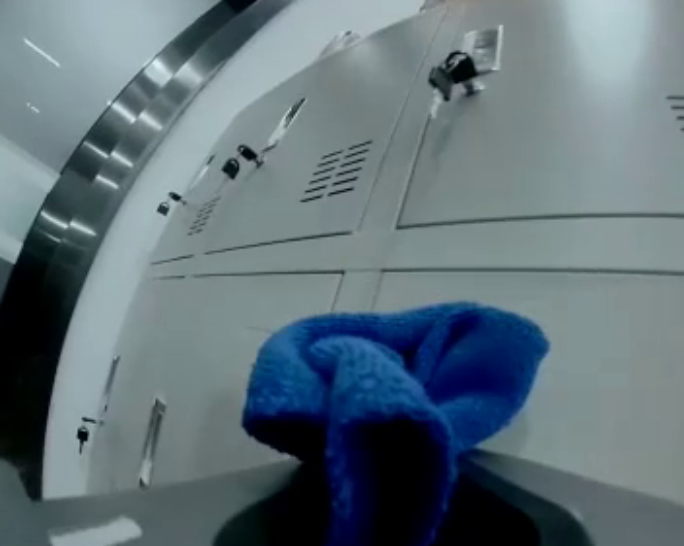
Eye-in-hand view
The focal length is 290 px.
Input: Estimate the distance that separates the spot at (364, 37) and the spot at (554, 362).
A. 2.783 metres
B. 1.001 metres
C. 0.601 metres
D. 1.669 metres
Output: C
Input: the spot at (554, 362) further from lens than the spot at (199, 193)
A. No
B. Yes
Output: A
Input: Please tell me whether the spot at (659, 358) or the spot at (442, 100) is farther from the camera.
A. the spot at (442, 100)
B. the spot at (659, 358)
Output: A
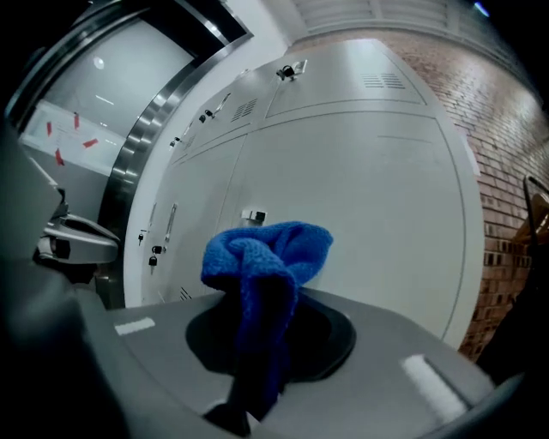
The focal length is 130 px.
Input: Estimate the distance that separates the spot at (291, 198) and the spot at (357, 150).
A. 0.089 metres
B. 0.192 metres
Output: A
Input: the spot at (357, 150) further from lens than the spot at (203, 141)
A. No
B. Yes
Output: A
Input: Please tell me whether the spot at (291, 198) or the spot at (273, 125) is farther from the camera.
A. the spot at (291, 198)
B. the spot at (273, 125)
Output: B
